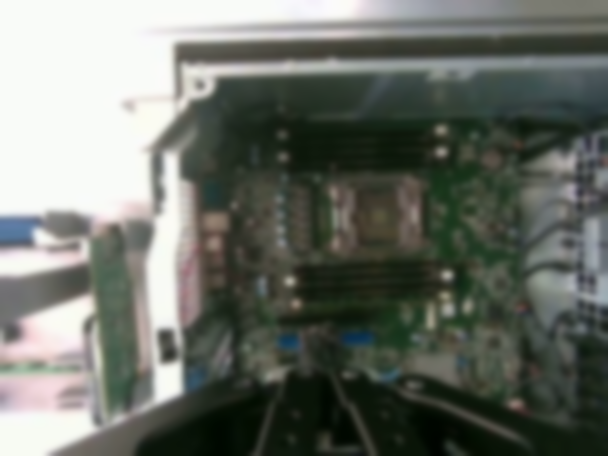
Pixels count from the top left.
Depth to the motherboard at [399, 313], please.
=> about 365 millimetres
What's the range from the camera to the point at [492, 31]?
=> about 208 millimetres
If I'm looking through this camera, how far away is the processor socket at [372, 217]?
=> about 358 millimetres
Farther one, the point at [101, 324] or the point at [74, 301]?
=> the point at [74, 301]
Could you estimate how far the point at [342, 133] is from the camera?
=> about 355 millimetres
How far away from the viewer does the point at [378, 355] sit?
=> about 366 millimetres
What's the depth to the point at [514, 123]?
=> about 360 millimetres
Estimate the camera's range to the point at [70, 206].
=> about 369 millimetres
